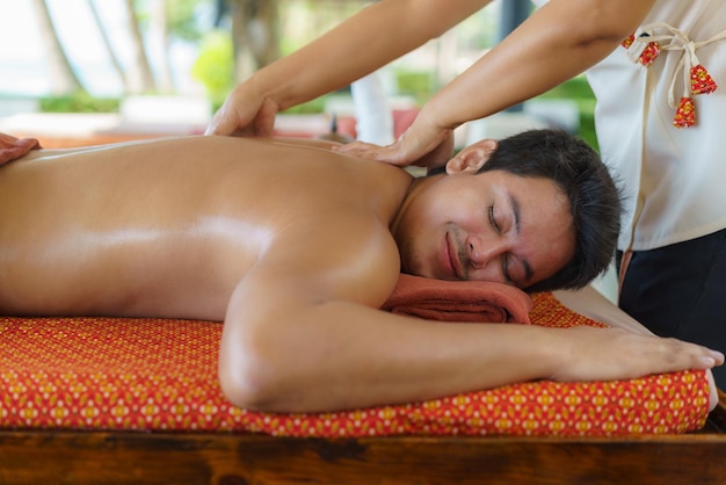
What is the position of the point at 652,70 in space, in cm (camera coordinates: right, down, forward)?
(70, -42, 201)

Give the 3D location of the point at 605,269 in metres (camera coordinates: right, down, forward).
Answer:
(0.54, 0.06, 1.84)

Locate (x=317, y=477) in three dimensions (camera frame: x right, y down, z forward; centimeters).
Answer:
(-7, 34, 120)

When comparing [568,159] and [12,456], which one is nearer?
[12,456]

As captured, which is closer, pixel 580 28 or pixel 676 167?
pixel 580 28

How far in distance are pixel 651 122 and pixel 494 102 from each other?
21.4 inches

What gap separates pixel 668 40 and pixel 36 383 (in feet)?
5.10

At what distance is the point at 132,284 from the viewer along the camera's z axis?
161cm

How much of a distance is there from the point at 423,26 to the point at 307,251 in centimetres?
101

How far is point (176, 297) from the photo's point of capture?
1.64m

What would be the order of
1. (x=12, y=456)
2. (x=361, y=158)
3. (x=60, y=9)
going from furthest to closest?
(x=60, y=9)
(x=361, y=158)
(x=12, y=456)

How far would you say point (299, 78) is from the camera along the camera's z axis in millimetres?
2074

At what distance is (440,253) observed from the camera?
1.71 m

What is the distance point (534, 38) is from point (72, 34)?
12.1 metres

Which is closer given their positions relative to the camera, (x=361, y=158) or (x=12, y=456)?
(x=12, y=456)

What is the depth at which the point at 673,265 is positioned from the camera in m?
2.02

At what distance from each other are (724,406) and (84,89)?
1225cm

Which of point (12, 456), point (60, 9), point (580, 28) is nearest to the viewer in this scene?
point (12, 456)

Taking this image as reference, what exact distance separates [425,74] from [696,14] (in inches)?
425

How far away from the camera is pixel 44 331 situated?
1.57 m

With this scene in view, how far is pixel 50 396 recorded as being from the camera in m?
1.22

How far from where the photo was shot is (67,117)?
279 inches

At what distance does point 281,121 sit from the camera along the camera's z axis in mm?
7371
